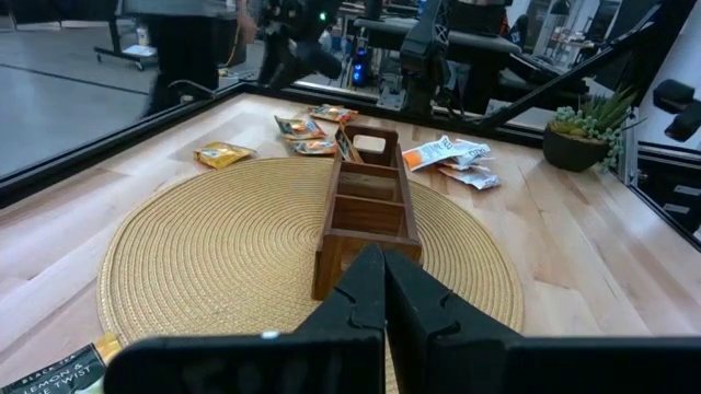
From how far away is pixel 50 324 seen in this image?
0.755 ft

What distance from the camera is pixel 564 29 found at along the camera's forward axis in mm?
2729

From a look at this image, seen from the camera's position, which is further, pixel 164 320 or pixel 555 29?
pixel 555 29

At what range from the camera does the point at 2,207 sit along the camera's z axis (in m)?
0.33

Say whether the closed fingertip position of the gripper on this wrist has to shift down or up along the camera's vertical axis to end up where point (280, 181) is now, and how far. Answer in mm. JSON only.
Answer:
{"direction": "up", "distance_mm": 43}

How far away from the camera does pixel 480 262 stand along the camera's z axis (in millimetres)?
352

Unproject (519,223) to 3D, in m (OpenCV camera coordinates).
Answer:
(0.204, 0.029, 0.433)

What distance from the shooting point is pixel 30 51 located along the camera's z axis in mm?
3703

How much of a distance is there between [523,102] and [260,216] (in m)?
0.57

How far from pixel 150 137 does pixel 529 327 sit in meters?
0.52

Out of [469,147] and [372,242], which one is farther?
[469,147]

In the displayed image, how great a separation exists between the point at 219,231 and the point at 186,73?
43.9 cm

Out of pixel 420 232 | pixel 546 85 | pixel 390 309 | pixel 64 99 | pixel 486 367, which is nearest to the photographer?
pixel 486 367

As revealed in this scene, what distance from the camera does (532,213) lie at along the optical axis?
461mm

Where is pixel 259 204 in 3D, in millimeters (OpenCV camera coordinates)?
(-102, 4, 384)

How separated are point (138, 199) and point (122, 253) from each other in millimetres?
91

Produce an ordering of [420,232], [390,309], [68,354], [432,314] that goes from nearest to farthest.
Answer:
[432,314]
[390,309]
[68,354]
[420,232]

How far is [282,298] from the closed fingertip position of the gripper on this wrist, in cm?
18.6

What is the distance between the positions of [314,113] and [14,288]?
0.52 metres

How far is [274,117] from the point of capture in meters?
0.64

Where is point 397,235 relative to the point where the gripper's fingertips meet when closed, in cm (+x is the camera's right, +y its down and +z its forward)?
(3.0, 1.4, 22.1)

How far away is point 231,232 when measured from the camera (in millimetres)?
336

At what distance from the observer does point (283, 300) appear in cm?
27.3

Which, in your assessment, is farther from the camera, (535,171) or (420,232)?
(535,171)

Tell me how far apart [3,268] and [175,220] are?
12.3 centimetres

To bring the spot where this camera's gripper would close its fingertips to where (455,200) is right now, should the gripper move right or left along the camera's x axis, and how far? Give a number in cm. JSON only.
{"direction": "right", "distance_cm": 12.3}

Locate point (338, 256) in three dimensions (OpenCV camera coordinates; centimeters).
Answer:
(-1.1, 4.1, 25.8)
